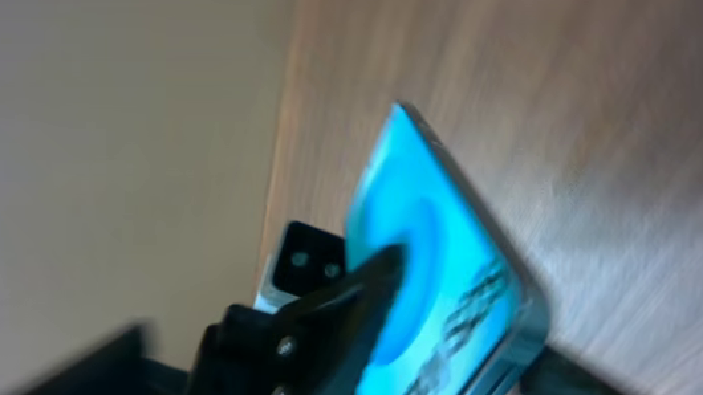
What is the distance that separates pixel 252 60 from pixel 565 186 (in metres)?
0.394

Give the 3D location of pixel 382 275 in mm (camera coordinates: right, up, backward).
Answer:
(9, -24, -132)

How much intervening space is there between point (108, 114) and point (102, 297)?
0.884ft

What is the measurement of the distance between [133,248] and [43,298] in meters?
0.117

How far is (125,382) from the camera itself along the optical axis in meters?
0.076

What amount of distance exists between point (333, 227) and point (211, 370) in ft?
1.432

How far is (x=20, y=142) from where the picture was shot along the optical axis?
0.405 meters

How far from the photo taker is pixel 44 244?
476 mm

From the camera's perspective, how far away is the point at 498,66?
38.7 cm

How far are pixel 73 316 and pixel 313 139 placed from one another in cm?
39.9

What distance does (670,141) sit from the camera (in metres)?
0.313

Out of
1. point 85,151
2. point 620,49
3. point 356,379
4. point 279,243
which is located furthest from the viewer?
point 85,151

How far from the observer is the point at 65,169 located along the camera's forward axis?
45.0cm

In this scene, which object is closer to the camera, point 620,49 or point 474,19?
point 620,49

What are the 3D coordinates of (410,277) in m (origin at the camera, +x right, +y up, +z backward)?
(0.017, -0.023, -0.125)

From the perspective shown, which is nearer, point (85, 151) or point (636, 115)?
point (636, 115)

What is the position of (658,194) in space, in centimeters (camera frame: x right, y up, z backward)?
(22.7, 0.3, -32.7)

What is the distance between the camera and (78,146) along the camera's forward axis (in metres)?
0.448

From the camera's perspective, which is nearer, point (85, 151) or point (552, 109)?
point (552, 109)

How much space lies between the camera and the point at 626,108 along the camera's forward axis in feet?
1.072

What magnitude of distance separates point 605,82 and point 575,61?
0.093 ft

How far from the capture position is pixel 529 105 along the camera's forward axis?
1.232ft

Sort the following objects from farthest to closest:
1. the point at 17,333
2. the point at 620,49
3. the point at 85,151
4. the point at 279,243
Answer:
the point at 17,333 → the point at 85,151 → the point at 620,49 → the point at 279,243
